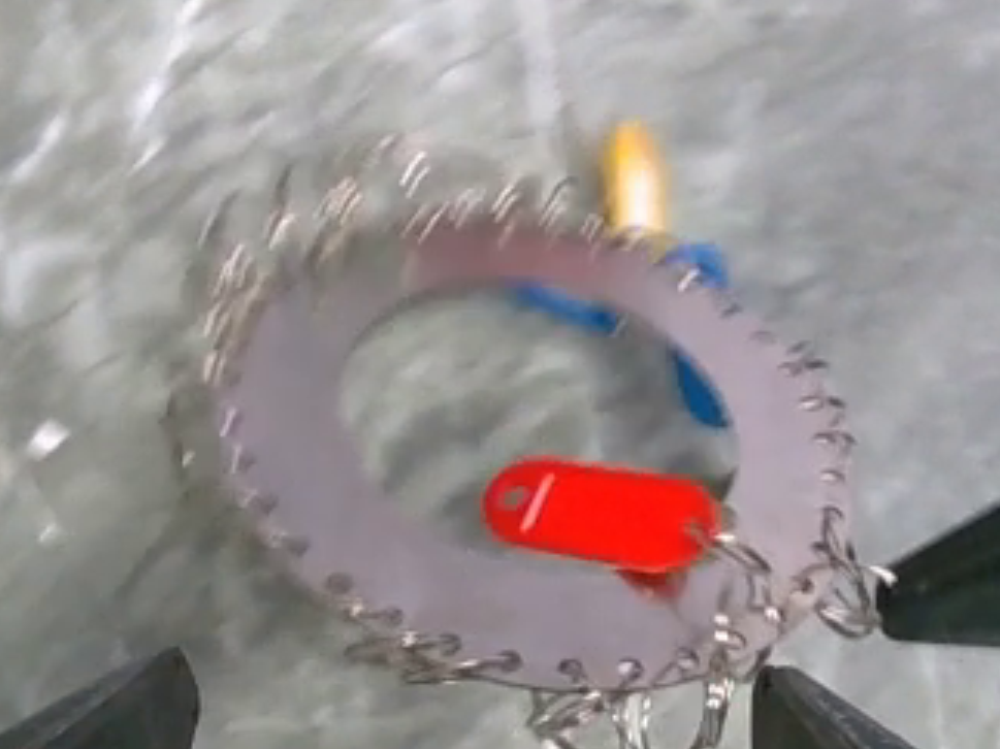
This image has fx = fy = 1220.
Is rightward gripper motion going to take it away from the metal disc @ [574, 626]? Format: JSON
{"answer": false}
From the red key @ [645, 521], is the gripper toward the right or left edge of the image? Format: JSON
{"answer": "left"}
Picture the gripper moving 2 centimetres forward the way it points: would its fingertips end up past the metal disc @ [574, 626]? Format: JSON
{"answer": false}
